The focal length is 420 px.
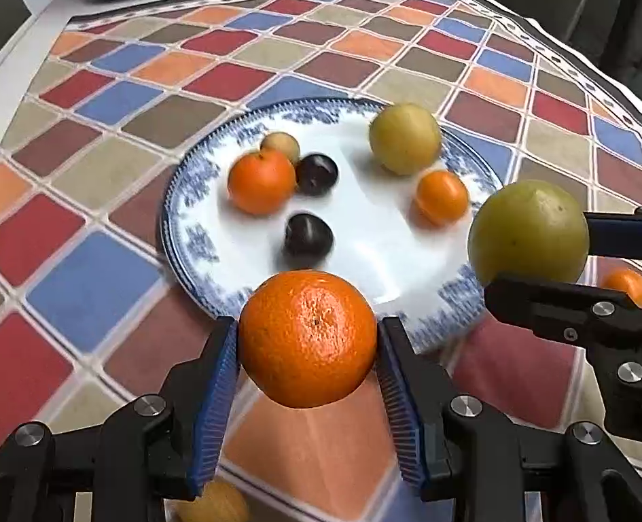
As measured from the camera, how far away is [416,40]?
0.444 meters

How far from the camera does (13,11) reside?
58.8 centimetres

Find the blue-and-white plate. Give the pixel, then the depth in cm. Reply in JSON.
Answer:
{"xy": [202, 257], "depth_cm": 21.7}

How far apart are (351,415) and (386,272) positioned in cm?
8.2

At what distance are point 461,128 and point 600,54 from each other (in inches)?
57.35

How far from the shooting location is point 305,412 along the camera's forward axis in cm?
18.0

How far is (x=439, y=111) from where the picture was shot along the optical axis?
1.120 ft

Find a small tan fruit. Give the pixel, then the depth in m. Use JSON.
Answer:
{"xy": [212, 510], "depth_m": 0.132}

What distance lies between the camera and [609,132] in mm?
355

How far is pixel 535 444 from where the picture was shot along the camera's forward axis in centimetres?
6.7

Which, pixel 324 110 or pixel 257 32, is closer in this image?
pixel 324 110

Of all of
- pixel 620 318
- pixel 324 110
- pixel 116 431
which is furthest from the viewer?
pixel 324 110

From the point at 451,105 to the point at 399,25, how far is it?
206mm

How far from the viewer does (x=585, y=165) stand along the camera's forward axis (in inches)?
12.26

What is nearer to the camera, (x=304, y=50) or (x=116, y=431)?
(x=116, y=431)

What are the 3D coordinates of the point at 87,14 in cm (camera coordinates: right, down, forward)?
(-37.7, -38.9, 50.8)

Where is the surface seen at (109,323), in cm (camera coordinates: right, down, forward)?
(-11.2, 3.5, 20.0)

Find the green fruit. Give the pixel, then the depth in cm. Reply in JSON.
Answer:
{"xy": [528, 233], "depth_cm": 13.0}

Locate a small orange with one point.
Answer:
(626, 285)

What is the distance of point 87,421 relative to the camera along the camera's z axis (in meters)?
0.166

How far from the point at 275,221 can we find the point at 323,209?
1.21 inches
